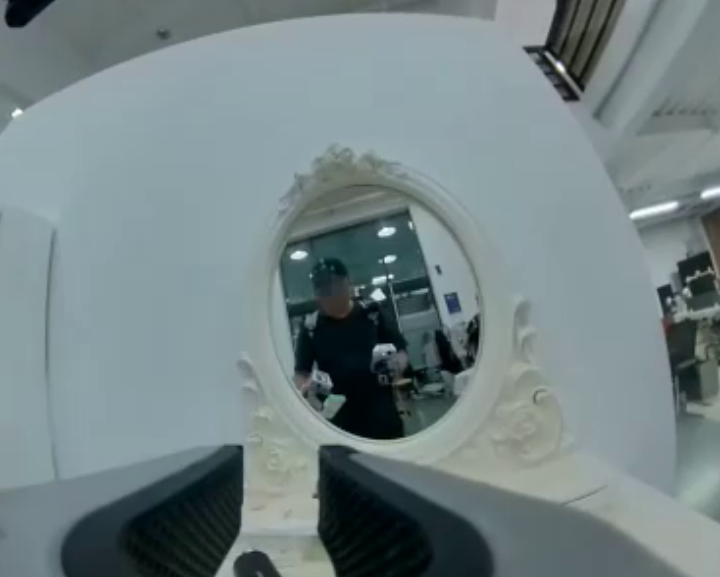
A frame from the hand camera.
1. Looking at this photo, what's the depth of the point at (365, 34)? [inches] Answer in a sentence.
Measured from the camera, the point at (365, 34) is 32.5 in away.
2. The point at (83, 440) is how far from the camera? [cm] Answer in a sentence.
Looking through the camera, the point at (83, 440) is about 62.5 cm away.
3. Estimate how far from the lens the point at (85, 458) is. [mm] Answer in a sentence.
Looking through the camera, the point at (85, 458) is about 612 mm away.
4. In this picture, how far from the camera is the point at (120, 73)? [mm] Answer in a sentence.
Relative to the camera, the point at (120, 73) sits at a depth of 1030 mm.
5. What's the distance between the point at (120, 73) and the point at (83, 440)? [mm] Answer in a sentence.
The direct distance between the point at (120, 73) and the point at (83, 440) works out to 1775 mm.
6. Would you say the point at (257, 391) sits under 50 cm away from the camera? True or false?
false
